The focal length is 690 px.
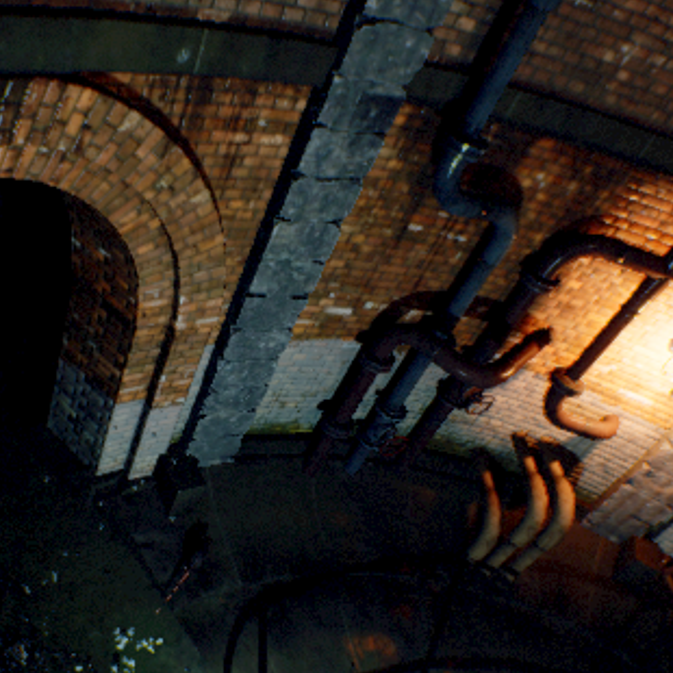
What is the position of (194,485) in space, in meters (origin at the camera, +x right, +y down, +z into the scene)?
(-1.47, 1.54, 6.87)

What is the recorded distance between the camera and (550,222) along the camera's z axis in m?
6.91

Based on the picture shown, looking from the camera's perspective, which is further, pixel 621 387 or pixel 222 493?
pixel 621 387

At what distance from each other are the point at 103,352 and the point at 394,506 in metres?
4.16

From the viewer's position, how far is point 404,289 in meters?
7.04

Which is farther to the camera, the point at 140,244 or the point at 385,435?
the point at 385,435

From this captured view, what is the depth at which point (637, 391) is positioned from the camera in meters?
8.28

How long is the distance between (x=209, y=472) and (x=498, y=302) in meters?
3.55

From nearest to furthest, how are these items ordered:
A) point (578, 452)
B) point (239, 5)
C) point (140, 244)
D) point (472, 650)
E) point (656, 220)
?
point (239, 5), point (140, 244), point (656, 220), point (472, 650), point (578, 452)

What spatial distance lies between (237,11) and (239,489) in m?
4.95

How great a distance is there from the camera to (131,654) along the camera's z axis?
607cm

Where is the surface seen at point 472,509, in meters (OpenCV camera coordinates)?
(1.67, 2.22, 8.91)

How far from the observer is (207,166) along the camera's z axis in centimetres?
497

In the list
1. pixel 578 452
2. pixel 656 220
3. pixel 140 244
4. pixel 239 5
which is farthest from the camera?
pixel 578 452

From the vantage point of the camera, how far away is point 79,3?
3.59m

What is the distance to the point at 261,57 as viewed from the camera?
4.51 m

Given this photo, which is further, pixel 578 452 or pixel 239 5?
pixel 578 452

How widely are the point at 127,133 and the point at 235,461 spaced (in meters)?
4.40

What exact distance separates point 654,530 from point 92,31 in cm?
877

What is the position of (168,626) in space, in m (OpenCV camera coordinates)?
(-1.64, 2.82, 6.38)

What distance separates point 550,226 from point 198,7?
406cm

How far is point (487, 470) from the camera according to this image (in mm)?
8589

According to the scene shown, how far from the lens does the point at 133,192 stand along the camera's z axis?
15.4 feet
